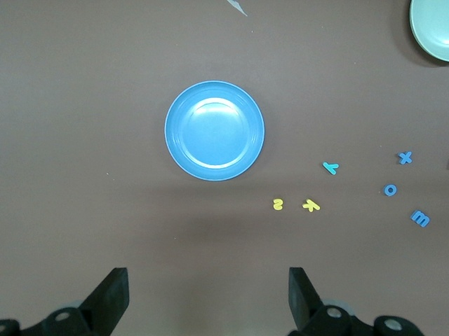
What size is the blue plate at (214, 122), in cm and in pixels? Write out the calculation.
Real size ~ 19.7 cm
Edge pixels: (214, 81), (214, 180)
Apparent size = 180 - 81 = 99 px
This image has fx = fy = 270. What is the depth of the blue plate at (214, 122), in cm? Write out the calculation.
Depth = focal length * real size / apparent size = 270 * 19.7 / 99 = 53.7 cm
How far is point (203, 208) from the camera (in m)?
0.593
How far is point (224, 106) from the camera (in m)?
0.547
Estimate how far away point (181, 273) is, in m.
0.620
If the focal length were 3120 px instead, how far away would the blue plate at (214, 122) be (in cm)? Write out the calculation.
Depth = focal length * real size / apparent size = 3120 * 19.7 / 99 = 620.8 cm
